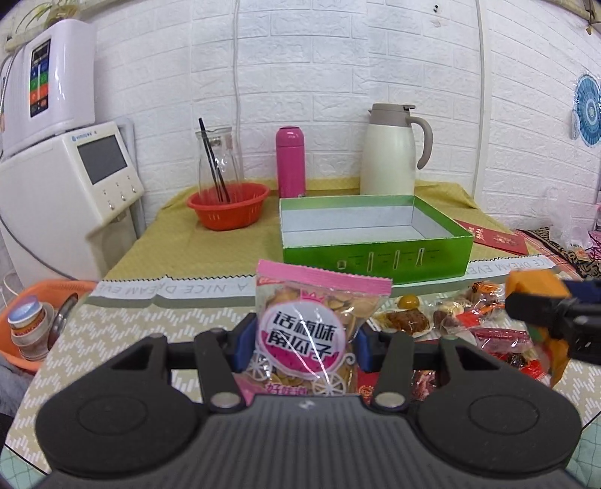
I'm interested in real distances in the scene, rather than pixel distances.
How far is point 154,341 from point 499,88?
952 millimetres

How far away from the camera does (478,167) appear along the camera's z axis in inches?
27.62

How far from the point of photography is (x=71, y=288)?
0.487 meters

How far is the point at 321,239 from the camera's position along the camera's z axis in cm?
52.1

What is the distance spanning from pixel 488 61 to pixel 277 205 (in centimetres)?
74.9

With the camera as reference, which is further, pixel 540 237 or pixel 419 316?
pixel 540 237

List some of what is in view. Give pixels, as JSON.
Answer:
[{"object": "clear crinkly pumpkin-seed packet", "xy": [312, 324]}]

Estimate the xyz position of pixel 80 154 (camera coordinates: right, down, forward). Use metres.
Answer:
(-0.478, -0.198, 0.410)

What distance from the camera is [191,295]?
14.43 inches

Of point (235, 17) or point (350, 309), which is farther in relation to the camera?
point (235, 17)

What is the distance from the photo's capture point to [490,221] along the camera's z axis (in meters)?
0.607

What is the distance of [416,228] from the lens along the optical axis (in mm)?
547

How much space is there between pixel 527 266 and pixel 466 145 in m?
0.429

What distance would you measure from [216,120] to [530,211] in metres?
1.070

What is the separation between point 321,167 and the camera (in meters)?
0.690

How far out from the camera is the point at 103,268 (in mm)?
531

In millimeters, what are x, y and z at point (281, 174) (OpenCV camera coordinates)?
(-64, -167, 608)

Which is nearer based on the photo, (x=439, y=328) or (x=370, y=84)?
(x=439, y=328)
